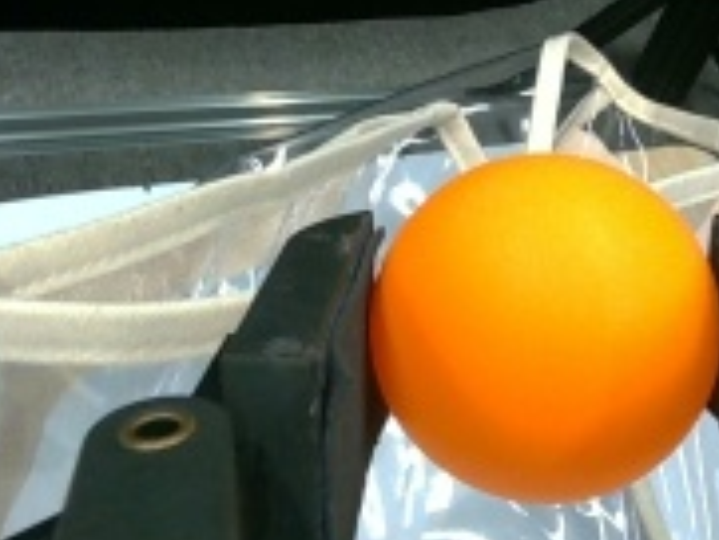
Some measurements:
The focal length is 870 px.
The bag at (125,355) or the ball at (546,327): which one is farther away from the camera?
A: the bag
B: the ball
A
Estimate the distance that separates the ball at (546,327) and the bag at (125,355).
A: 0.7 inches
B: 6.7 inches
C: 3.2 inches
D: 1.5 inches
C
Check which of the point at (212,248) and the point at (200,133) is farther from the camera.
A: the point at (212,248)
B: the point at (200,133)
B
From the point at (280,474), how far is the point at (212,248)?
A: 5.1 inches
B: 3.5 inches
A
How far apart are the point at (200,133) and the point at (272,37) in real space, point to point?
A: 15.7 inches
B: 27.7 inches
C: 8.9 inches
D: 48.7 inches
C
Find the depth of the point at (605,383).
A: 3.1 inches
B: 1.6 inches
A
how far is the point at (605,383) from the point at (216,57) in real life
A: 94.7 inches
B: 53.9 inches
C: 166.5 inches
D: 30.7 inches
B
